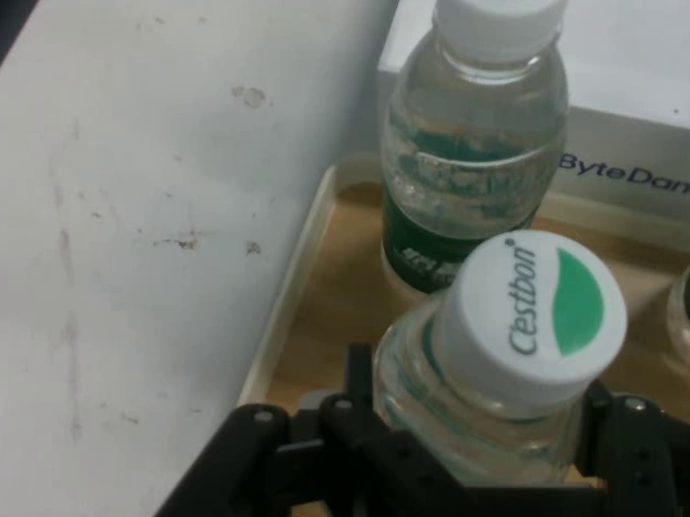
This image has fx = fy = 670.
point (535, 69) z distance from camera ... 18.2 cm
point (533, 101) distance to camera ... 19.3 cm
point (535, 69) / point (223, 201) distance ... 21.4 cm
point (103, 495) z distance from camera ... 30.4 cm
